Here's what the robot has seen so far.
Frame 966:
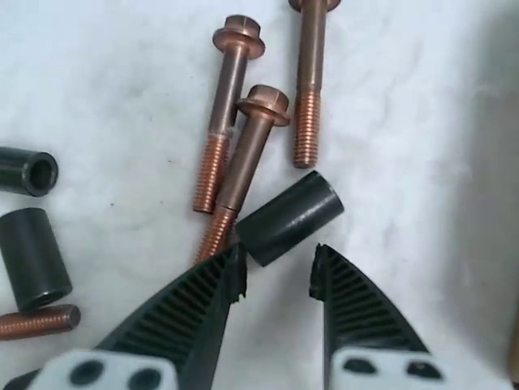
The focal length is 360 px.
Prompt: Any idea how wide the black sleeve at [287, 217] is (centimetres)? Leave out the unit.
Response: 1.9

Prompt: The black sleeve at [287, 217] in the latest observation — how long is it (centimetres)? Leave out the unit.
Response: 4.0

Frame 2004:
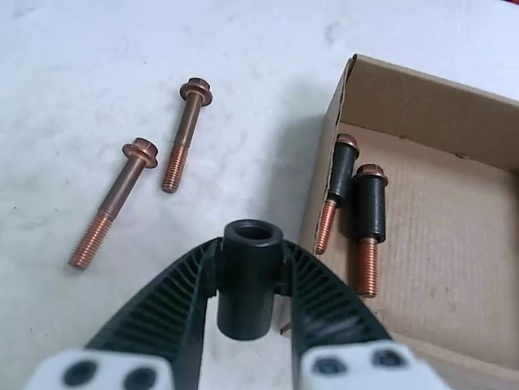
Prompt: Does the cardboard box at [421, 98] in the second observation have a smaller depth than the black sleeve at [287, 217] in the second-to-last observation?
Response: Nope

